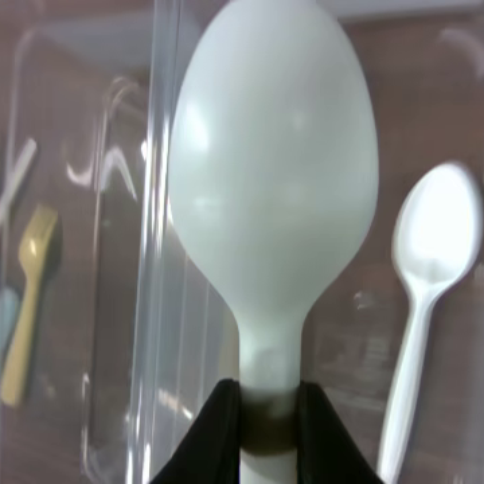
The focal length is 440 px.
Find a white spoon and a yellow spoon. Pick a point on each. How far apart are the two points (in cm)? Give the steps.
White spoon: at (438, 226), depth: about 20.7 cm
Yellow spoon: at (35, 244), depth: about 31.9 cm
Offset in the image plane: about 25.3 cm
Depth offset = 31.9 - 20.7 = 11.2 cm
Distance = sqrt(offset in the image plane^2 + depth offset^2) = sqrt(25.3^2 + 11.2^2) = 27.7 cm
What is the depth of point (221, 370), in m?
0.27
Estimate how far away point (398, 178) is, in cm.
23.0
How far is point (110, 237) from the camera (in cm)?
30.3
